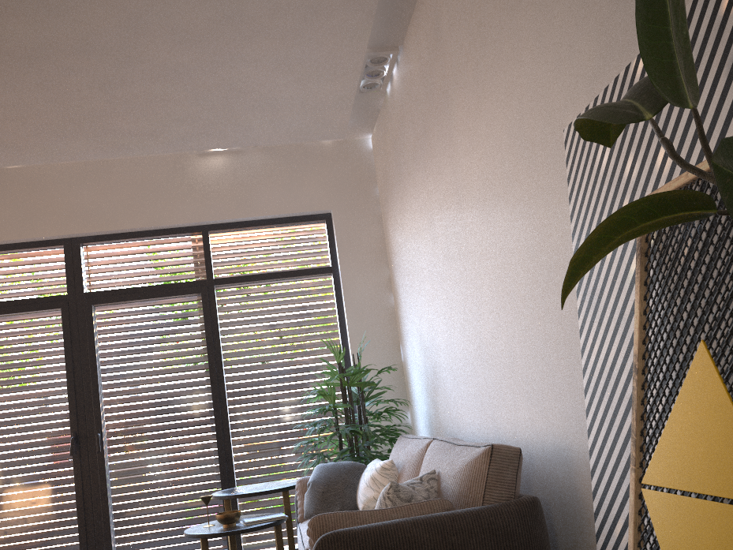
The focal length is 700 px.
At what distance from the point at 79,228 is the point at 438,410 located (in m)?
3.42

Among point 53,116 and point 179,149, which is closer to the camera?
point 53,116

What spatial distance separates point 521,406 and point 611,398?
3.67 feet

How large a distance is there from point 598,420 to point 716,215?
879 mm

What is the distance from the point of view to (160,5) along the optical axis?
388cm

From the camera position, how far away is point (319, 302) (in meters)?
6.27

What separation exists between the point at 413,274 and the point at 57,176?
3207 millimetres

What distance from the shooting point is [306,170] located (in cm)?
633

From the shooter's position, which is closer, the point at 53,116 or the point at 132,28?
the point at 132,28

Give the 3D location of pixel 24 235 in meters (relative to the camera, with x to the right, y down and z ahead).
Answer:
(-2.89, -0.33, 5.89)

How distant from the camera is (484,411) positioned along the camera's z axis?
3.86 meters

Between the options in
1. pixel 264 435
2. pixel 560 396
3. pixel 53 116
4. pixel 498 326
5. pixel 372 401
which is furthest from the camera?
pixel 264 435

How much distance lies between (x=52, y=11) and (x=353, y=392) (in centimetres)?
328

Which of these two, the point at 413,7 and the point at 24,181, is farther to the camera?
the point at 24,181

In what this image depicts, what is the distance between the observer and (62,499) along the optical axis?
5.66 meters

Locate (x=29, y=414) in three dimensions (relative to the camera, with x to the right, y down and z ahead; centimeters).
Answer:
(-283, 117, 576)

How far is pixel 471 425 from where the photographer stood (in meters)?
4.15

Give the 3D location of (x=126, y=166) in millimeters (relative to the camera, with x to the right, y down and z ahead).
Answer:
(-2094, -941, 6127)

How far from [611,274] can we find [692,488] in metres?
0.79

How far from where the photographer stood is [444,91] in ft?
13.2

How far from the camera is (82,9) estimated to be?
3813 mm

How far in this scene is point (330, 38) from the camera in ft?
14.6

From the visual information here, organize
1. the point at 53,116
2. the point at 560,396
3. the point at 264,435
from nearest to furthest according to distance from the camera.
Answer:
1. the point at 560,396
2. the point at 53,116
3. the point at 264,435
